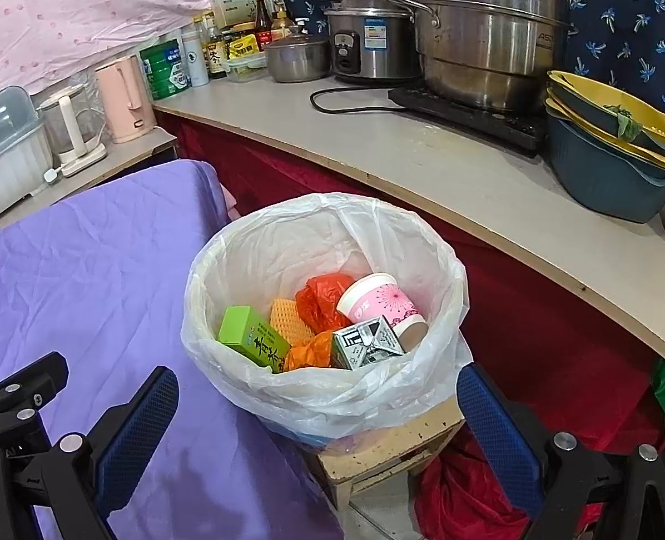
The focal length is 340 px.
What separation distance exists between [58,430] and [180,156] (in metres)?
0.749

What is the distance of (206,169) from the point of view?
621 millimetres

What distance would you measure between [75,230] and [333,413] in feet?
1.631

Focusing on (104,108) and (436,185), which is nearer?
(436,185)

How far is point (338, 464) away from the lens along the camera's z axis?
40.9cm

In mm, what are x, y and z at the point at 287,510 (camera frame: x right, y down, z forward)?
(-35, 195, 228)

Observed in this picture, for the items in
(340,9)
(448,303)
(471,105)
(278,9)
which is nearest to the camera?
(448,303)

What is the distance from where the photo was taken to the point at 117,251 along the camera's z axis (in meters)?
0.393

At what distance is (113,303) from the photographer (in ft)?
1.070

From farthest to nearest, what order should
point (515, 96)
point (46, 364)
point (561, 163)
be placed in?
point (515, 96) → point (561, 163) → point (46, 364)

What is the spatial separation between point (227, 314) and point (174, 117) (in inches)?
34.91

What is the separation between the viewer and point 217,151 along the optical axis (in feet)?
2.790

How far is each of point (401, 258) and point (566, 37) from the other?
475 mm

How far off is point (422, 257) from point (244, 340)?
7.89 inches

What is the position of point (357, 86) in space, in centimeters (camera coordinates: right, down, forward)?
(6.1, -42.0, 71.1)

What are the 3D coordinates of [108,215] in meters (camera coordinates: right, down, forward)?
(-0.355, -0.088, 0.462)

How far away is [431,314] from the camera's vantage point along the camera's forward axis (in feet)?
1.084

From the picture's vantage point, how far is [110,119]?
0.756 meters

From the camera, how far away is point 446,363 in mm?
243

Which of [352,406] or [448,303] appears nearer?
[352,406]

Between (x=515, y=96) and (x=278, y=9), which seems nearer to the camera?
(x=515, y=96)

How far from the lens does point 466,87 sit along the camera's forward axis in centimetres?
45.9

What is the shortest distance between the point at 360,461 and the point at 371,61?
76.7cm
